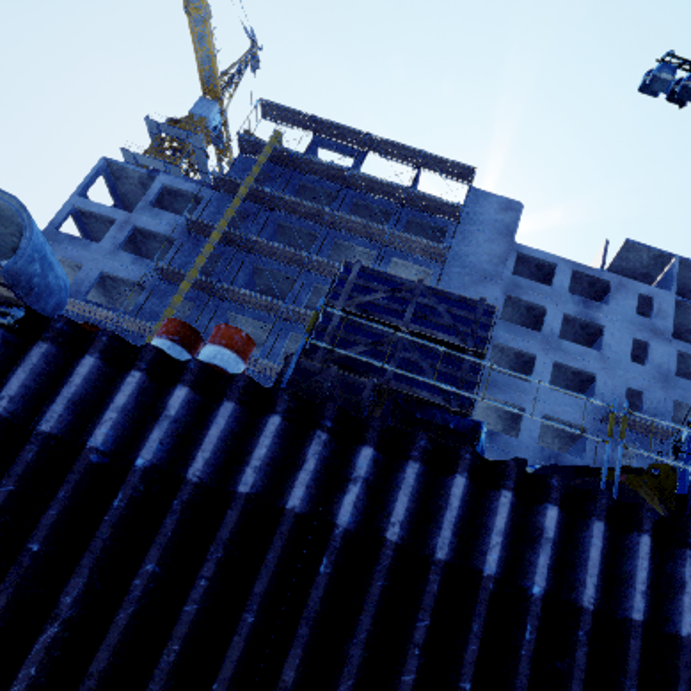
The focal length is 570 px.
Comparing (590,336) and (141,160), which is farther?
(141,160)

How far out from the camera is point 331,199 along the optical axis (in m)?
43.4

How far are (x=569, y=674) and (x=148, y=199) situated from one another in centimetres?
4069

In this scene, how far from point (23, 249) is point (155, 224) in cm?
3344

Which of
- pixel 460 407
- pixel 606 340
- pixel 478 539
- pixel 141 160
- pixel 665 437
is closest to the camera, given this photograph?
pixel 478 539

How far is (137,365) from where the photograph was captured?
6.20 meters

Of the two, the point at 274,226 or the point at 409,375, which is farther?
the point at 274,226

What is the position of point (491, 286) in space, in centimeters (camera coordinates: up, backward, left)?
(381, -3814, -984)

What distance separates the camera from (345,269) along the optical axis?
8320 millimetres

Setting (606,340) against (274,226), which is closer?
(606,340)

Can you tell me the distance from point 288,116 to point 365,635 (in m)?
44.1

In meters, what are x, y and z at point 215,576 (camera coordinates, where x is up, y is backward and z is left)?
(-2.09, -5.05, 1.17)

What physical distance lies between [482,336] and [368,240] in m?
32.8

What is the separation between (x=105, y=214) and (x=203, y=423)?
37416mm

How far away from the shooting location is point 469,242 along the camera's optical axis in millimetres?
40215

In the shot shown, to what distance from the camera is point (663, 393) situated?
34.1 meters

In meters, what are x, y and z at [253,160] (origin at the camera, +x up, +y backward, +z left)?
(12.59, -43.24, 6.18)

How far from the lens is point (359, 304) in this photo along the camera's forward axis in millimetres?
7981

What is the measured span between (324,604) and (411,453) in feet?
5.65

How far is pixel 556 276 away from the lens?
1534 inches

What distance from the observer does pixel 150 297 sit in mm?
36313

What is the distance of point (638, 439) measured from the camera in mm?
32230

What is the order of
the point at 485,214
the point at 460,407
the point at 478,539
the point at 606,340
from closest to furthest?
the point at 478,539 < the point at 460,407 < the point at 606,340 < the point at 485,214
